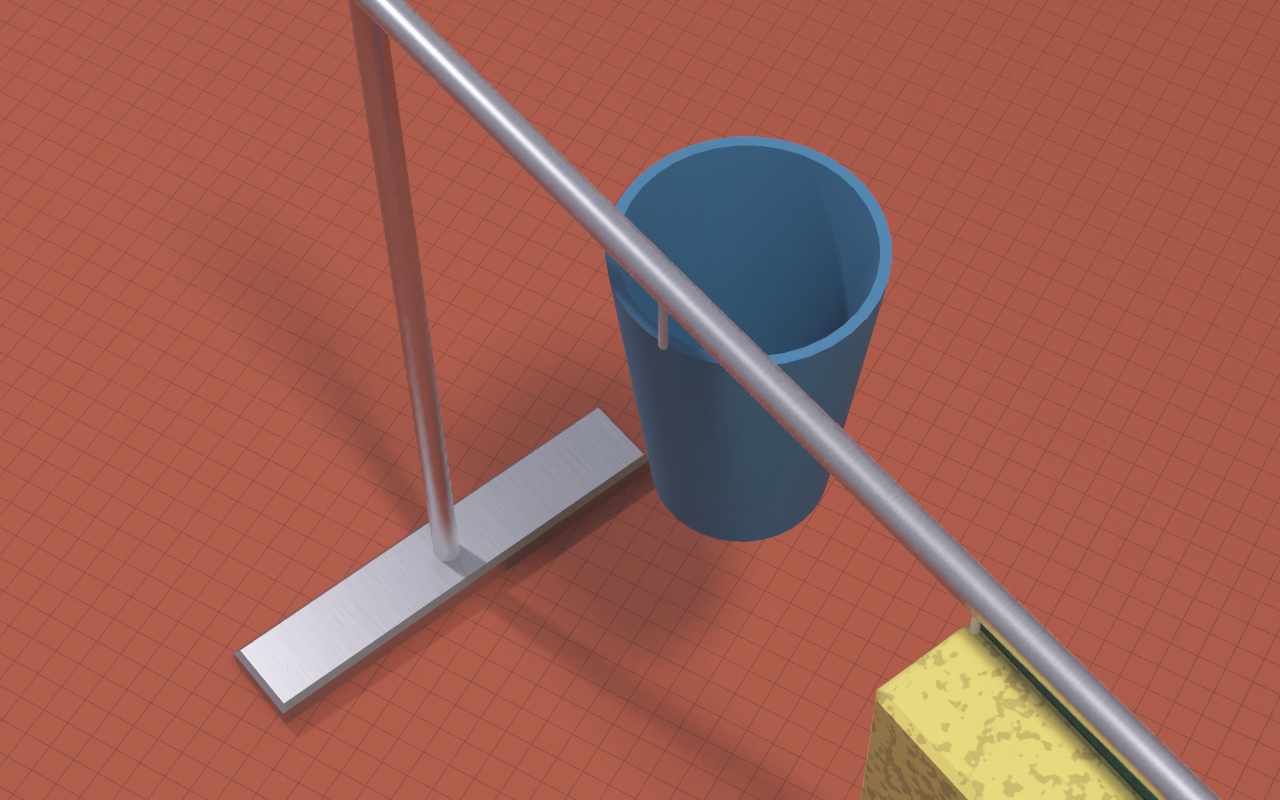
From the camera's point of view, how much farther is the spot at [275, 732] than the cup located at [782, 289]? 6.8 inches
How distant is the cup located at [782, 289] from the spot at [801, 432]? 5.0 inches
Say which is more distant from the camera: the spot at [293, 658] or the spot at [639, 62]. the spot at [639, 62]
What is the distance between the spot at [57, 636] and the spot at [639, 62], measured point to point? 13.0 inches
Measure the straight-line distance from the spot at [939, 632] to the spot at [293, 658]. 8.8 inches
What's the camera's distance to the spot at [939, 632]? 35.7 inches
